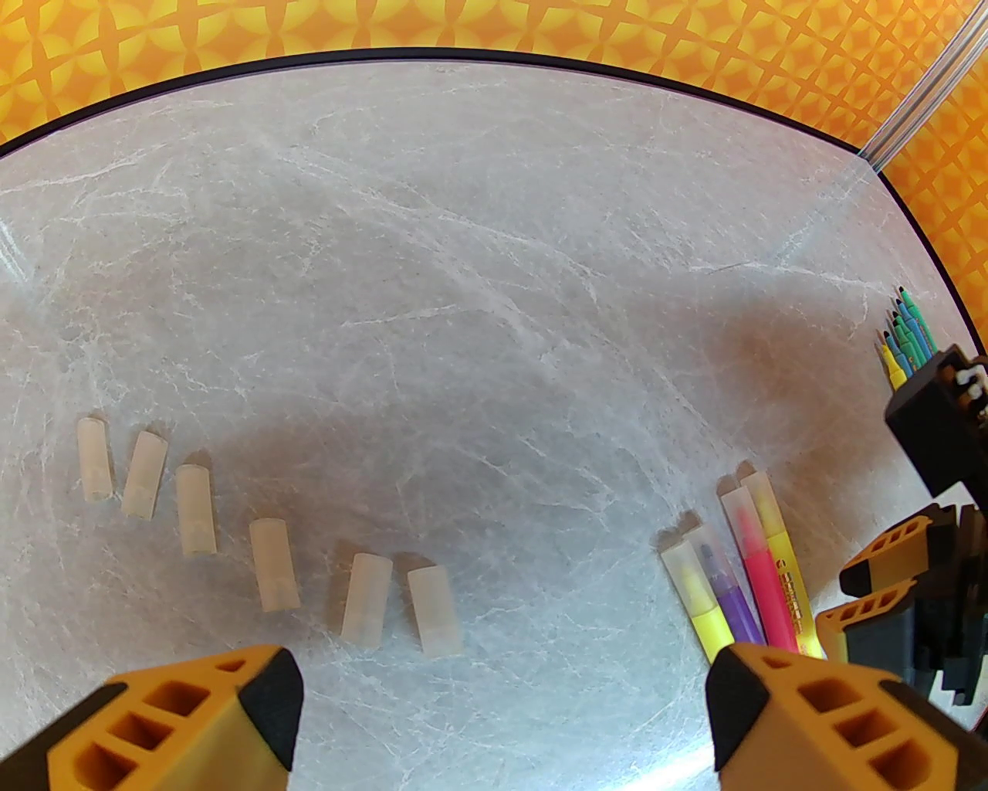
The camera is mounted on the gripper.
(1) Would telling the robot to swing its gripper leftward in the camera frame send it toward it or away from it, with respect to the yellow pen @ (684, 567)?
Solution: Away from it
(2) If the yellow pen @ (684, 567) were slid sideways to the farther side edge of the photo, which edge would it reach, right or left?
Solution: Left
